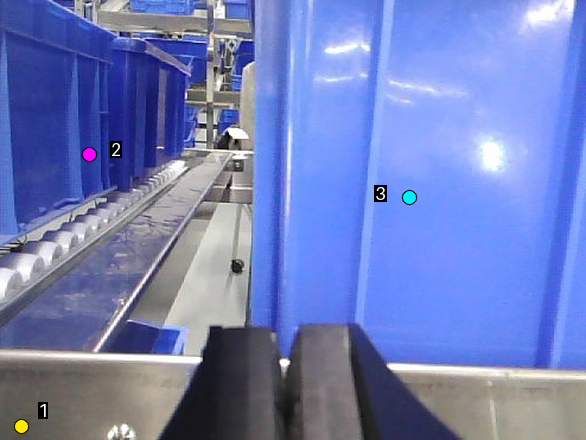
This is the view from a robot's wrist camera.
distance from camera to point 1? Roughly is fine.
The distance between the lens and point 1 is 20 cm.
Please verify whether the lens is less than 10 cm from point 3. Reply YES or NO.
NO
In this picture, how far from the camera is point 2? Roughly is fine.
In this image, the depth of point 2 is roughly 56 cm.
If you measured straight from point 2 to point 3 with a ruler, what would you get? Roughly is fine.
The vector from point 2 to point 3 has a length of 43 cm.
